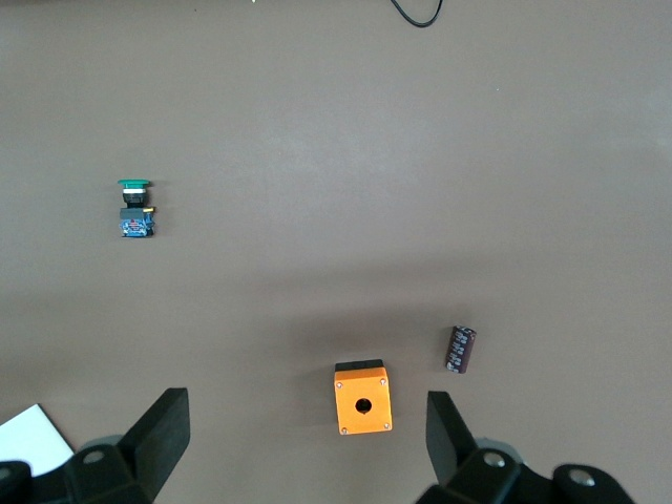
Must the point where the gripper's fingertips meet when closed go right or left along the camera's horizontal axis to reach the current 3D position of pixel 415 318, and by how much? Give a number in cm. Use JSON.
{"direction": "right", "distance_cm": 12.3}

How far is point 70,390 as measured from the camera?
0.608m

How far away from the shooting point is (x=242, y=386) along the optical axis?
0.607 m

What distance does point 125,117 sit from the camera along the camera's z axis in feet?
1.839

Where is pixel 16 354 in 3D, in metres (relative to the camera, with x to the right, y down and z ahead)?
(-0.481, 0.150, 0.600)

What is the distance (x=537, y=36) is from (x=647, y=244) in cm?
33.6

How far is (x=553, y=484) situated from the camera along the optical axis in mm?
98

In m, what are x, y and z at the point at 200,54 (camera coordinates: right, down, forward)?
(-0.190, -0.273, 0.551)

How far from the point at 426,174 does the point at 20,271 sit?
60.3 cm

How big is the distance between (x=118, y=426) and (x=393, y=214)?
52.5 centimetres

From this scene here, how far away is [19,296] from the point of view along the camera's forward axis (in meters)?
0.590

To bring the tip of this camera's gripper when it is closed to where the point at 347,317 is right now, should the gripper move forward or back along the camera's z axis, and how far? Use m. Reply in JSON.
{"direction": "forward", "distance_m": 0.431}

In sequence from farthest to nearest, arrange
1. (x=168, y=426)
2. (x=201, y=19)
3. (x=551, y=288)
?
(x=551, y=288)
(x=201, y=19)
(x=168, y=426)

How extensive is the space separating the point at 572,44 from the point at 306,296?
509 millimetres

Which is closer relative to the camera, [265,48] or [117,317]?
[265,48]

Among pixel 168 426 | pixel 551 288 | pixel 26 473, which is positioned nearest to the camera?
pixel 26 473

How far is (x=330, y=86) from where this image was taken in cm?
55.7

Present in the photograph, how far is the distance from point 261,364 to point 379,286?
0.689 ft

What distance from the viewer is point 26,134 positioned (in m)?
0.562

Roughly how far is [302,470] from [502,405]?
0.321 meters

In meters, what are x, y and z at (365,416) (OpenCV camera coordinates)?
(0.037, 0.220, 0.547)

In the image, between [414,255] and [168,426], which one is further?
[414,255]

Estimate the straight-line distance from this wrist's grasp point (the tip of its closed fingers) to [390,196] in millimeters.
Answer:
442

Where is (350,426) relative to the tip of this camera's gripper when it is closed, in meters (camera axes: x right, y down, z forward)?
(0.026, 0.175, 0.385)

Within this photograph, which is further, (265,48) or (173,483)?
(173,483)

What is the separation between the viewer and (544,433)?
2.026 feet

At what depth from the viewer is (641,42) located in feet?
1.806
